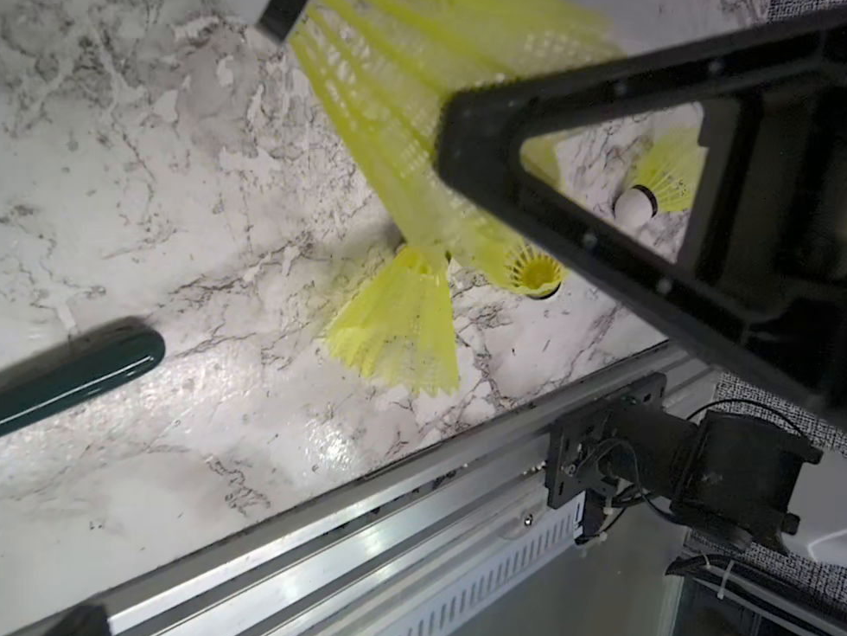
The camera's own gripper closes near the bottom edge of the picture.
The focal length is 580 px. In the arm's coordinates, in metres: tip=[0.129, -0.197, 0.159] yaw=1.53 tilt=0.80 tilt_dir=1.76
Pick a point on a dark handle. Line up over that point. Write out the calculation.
Dark handle: pixel (131, 353)
Spot straight below the gripper: (81, 376)
Error right in the picture: about 0.016 m
Error up in the picture: about 0.003 m
Picture right, in the arm's axes = (cos(yaw), sin(yaw)) = (cos(1.53), sin(1.53)) = (0.041, 0.999)
Picture up, in the arm's axes = (-sin(yaw), cos(yaw)) = (-0.999, 0.041)
Move = error right * picture right + error up * picture up = 0.016 * (0.041, 0.999) + 0.003 * (-0.999, 0.041) = (-0.002, 0.016) m
New position = tip + move = (0.129, -0.197) + (-0.002, 0.016) = (0.127, -0.181) m
Length of the move = sqrt((-0.002)^2 + 0.016^2) = 0.016 m
Lined up before the move (within 0.02 m)? 0.016 < 0.02, so yes
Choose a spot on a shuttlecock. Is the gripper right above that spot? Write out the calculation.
Shuttlecock: pixel (391, 335)
Spot straight below the gripper: (81, 376)
Error right in the picture: about 0.103 m
Error up in the picture: about -0.004 m
Picture right, in the arm's axes = (cos(yaw), sin(yaw)) = (cos(1.53), sin(1.53)) = (0.041, 0.999)
Picture up, in the arm's axes = (-sin(yaw), cos(yaw)) = (-0.999, 0.041)
Move = error right * picture right + error up * picture up = 0.103 * (0.041, 0.999) + (-0.004) * (-0.999, 0.041) = (0.008, 0.103) m
New position = tip + move = (0.129, -0.197) + (0.008, 0.103) = (0.137, -0.094) m
Length of the move = sqrt(0.008^2 + 0.103^2) = 0.103 m
Lined up (within 0.02 m)? 0.103 >= 0.02, so no
